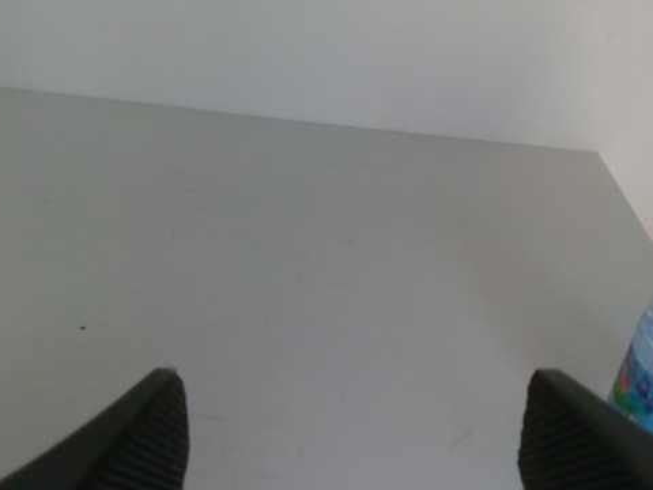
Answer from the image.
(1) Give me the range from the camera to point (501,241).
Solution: 465 mm
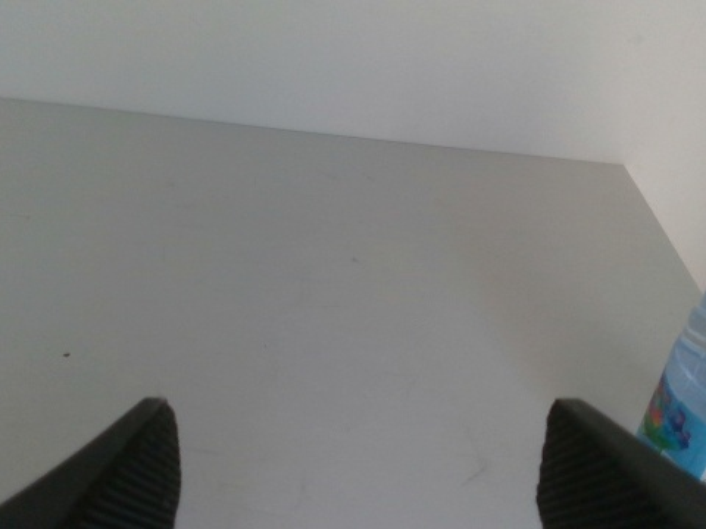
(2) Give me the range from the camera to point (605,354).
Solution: 390 mm
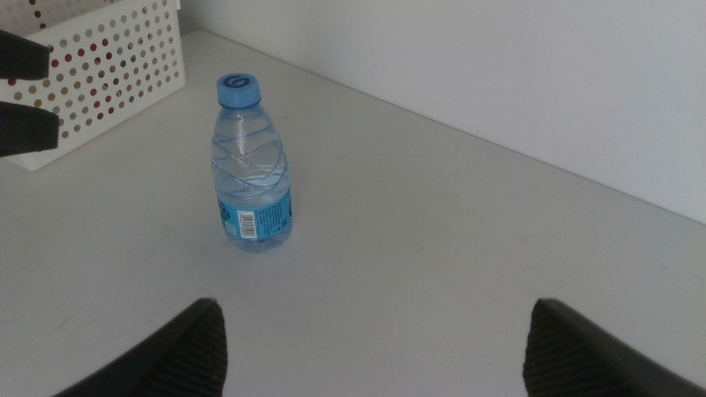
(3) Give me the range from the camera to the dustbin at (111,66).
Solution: 577 mm
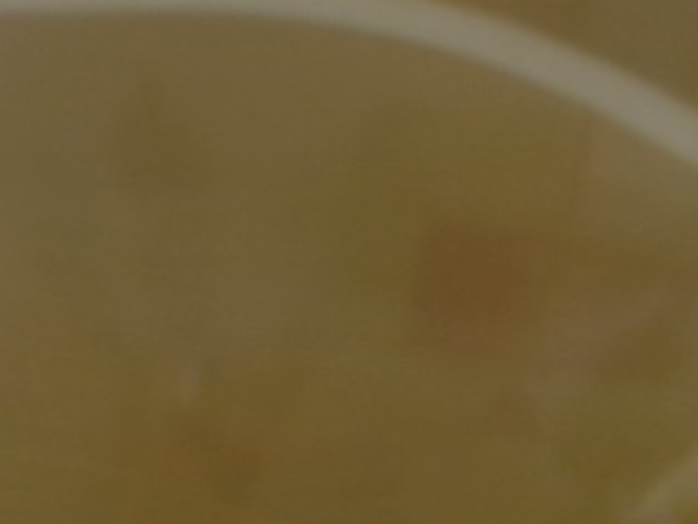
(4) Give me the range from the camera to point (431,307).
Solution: 244 mm
